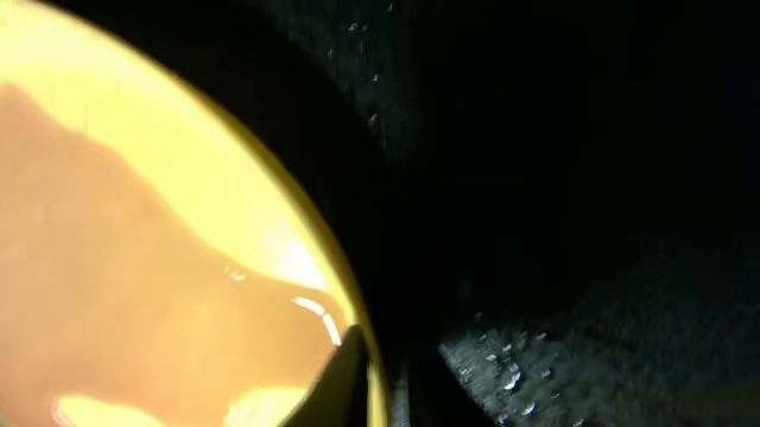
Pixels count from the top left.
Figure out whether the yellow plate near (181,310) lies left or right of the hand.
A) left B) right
A

